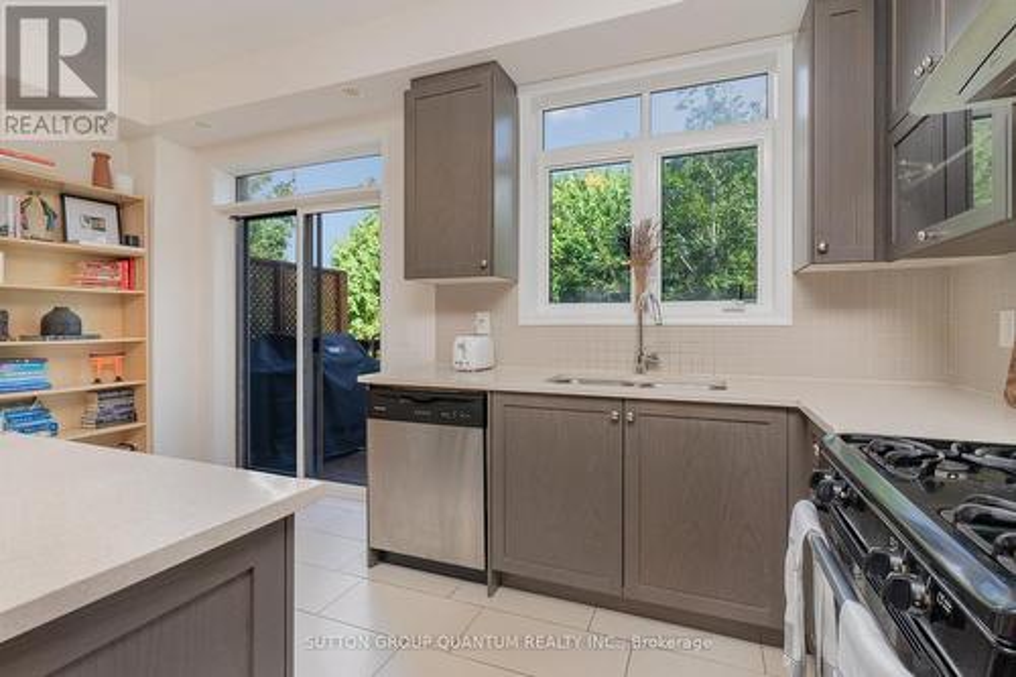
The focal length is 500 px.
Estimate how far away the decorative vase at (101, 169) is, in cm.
341.4
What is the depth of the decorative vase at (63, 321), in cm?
318.0
